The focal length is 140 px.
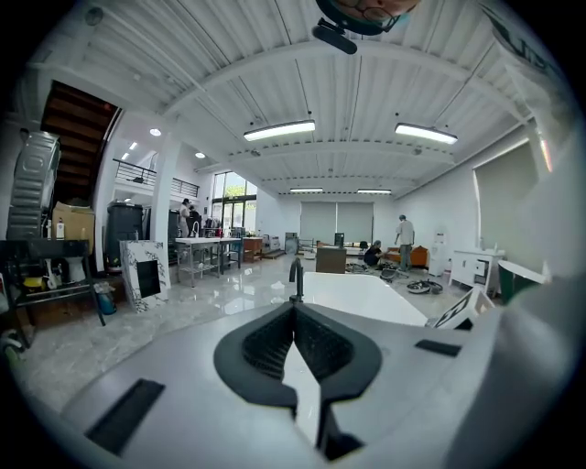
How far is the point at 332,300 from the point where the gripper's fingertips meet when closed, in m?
1.275

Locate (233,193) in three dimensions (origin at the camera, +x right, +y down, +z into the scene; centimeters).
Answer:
(-235.7, -165.1, 513.9)

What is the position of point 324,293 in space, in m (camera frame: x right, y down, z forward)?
(0.277, 0.502, 1.116)

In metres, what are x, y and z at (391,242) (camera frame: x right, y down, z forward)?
(4.022, 0.292, 4.907)

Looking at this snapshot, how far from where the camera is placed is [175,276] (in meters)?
2.112

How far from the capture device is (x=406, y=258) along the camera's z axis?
3327 mm

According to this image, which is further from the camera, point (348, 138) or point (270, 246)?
point (270, 246)

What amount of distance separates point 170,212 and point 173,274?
1181 millimetres

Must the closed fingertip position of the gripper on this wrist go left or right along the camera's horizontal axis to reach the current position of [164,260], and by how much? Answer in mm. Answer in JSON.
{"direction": "left", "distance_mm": 2057}

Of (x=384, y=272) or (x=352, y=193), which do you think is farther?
(x=352, y=193)

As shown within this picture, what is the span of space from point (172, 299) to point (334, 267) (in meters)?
2.516

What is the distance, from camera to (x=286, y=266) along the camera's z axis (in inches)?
165.42

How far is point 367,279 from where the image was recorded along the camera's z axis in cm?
122.4

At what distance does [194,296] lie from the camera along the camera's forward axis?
1.741 meters

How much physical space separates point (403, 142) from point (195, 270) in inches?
191.71

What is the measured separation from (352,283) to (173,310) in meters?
2.114

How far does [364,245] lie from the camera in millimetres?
5015

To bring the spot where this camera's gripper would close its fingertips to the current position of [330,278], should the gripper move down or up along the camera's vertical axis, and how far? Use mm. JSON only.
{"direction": "down", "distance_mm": 377}

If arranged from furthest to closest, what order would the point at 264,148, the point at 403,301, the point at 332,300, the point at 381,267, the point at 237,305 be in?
the point at 381,267, the point at 264,148, the point at 237,305, the point at 332,300, the point at 403,301

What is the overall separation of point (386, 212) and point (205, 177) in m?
7.569

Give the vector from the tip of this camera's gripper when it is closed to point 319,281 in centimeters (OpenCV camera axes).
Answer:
(23.7, 37.3, 110.3)

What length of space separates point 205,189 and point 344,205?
5.702 metres

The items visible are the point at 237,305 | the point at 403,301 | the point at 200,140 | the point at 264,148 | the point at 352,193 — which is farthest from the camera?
the point at 352,193

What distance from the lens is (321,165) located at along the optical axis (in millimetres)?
3708

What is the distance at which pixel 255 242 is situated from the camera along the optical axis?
4.338 m

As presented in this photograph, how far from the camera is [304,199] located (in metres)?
5.309

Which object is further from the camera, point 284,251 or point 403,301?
point 284,251
